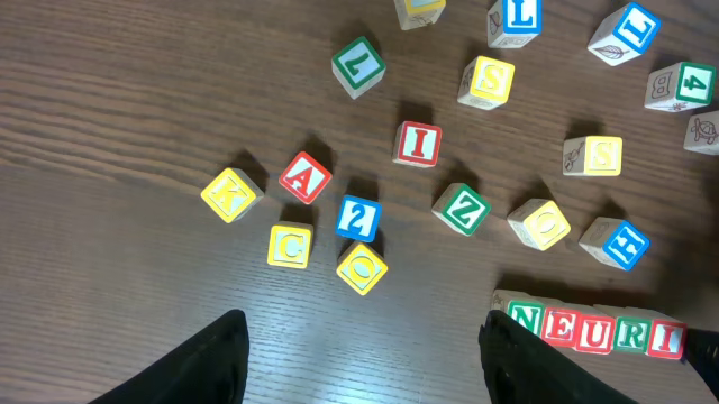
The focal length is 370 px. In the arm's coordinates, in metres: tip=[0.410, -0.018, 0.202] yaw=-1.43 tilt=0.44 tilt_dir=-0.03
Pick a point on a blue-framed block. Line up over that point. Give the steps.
Blue-framed block: at (353, 231)
Spot straight below the gripper: (341, 237)
Offset right in the picture ≈ 0.009 m
Offset up in the picture ≈ 0.008 m
Picture right, in the arm's axes = (cos(yaw), sin(yaw)) = (cos(-1.43), sin(-1.43)) = (0.140, -0.990)
Picture up, in the arm's axes = (-sin(yaw), cos(yaw)) = (0.990, 0.140)
Move = offset right * picture right + offset up * picture up = 0.009 * (0.140, -0.990) + 0.008 * (0.990, 0.140) = (0.009, -0.008) m
Goal = tip + move = (0.410, -0.018) + (0.009, -0.008) = (0.419, -0.026) m
Distance to move = sqrt(0.009^2 + (-0.008)^2) = 0.012 m
Lined up before moving (within 0.02 m)? 0.012 < 0.02, so yes
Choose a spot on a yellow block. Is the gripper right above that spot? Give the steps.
Yellow block: at (363, 267)
Spot straight below the gripper: (341, 237)
Offset right in the picture ≈ 0.016 m
Offset up in the picture ≈ -0.019 m
Picture right, in the arm's axes = (cos(yaw), sin(yaw)) = (cos(-1.43), sin(-1.43)) = (0.140, -0.990)
Picture up, in the arm's axes = (-sin(yaw), cos(yaw)) = (0.990, 0.140)
Move = offset right * picture right + offset up * picture up = 0.016 * (0.140, -0.990) + (-0.019) * (0.990, 0.140) = (-0.017, -0.018) m
Goal = tip + move = (0.410, -0.018) + (-0.017, -0.018) = (0.393, -0.036) m
Distance to move = sqrt((-0.017)^2 + (-0.018)^2) = 0.025 m
Lined up (within 0.02 m)? 0.025 >= 0.02, so no
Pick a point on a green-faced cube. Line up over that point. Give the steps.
Green-faced cube: at (357, 65)
Spot straight below the gripper: (341, 237)
Offset right in the picture ≈ 0.011 m
Offset up in the picture ≈ 0.131 m
Picture right, in the arm's axes = (cos(yaw), sin(yaw)) = (cos(-1.43), sin(-1.43)) = (0.140, -0.990)
Picture up, in the arm's axes = (-sin(yaw), cos(yaw)) = (0.990, 0.140)
Move = offset right * picture right + offset up * picture up = 0.011 * (0.140, -0.990) + 0.131 * (0.990, 0.140) = (0.131, 0.007) m
Goal = tip + move = (0.410, -0.018) + (0.131, 0.007) = (0.541, -0.011) m
Distance to move = sqrt(0.131^2 + 0.007^2) = 0.131 m
Lined up before moving (within 0.02 m)? 0.131 >= 0.02, so no
